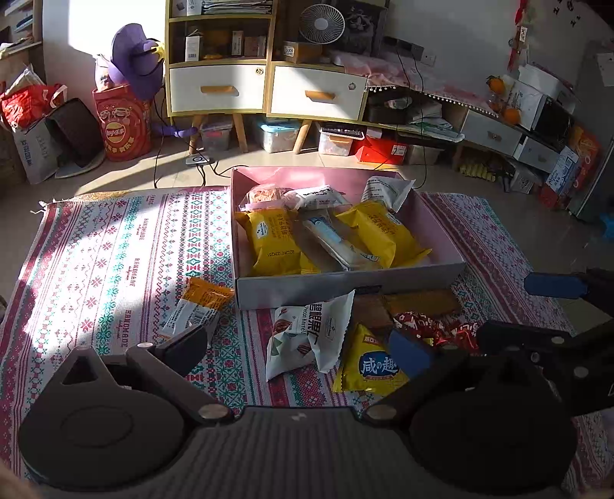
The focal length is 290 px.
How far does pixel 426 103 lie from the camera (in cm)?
105.5

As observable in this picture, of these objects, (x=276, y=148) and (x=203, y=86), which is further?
(x=276, y=148)

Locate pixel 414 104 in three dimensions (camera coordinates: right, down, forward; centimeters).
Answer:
(50.8, -69.8, 104.6)

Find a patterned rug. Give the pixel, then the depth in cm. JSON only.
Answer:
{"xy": [115, 250], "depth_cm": 29.1}

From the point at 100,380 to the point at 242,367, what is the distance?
17.7cm

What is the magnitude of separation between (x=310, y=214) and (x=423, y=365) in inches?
10.45

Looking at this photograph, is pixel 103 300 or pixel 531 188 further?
pixel 531 188

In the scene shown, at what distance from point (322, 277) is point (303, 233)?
0.103 meters

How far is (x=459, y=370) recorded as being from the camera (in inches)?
3.04

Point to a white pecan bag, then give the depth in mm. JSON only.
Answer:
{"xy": [311, 334], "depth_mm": 209}

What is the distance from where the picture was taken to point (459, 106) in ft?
3.453

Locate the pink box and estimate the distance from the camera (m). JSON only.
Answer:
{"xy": [438, 234], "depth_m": 0.330}

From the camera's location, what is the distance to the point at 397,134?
1131 mm

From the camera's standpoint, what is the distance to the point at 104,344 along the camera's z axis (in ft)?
0.701

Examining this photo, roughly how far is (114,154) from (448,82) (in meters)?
1.553

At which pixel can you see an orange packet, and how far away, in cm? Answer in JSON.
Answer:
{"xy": [200, 303], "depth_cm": 25.3}

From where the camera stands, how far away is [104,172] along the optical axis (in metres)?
0.965

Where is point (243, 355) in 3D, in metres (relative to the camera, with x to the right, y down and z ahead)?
(-0.048, 0.080, 0.237)

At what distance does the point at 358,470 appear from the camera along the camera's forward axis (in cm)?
4.0

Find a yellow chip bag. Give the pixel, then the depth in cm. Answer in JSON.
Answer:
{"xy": [370, 365], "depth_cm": 20.6}

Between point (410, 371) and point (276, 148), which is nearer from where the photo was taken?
point (410, 371)

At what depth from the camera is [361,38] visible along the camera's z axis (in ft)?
3.222
